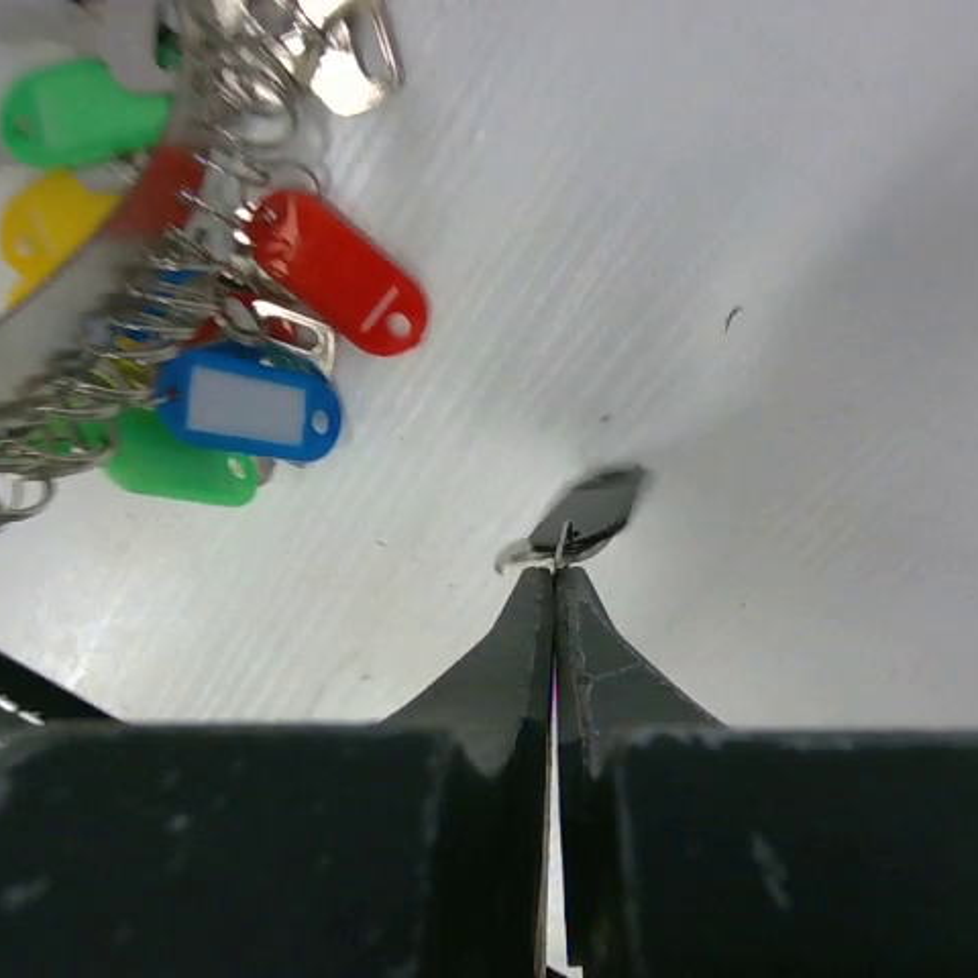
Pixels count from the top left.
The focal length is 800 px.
> With columns numbered from the left edge, is the column shift that would bring the red tag near (310, 249) to the centre positive or negative?
positive
> Once the picture is rotated 180 degrees, which would have the larger top-origin y pixel value, the blue tag near (229, 402) or the red tag near (310, 249)?
the red tag
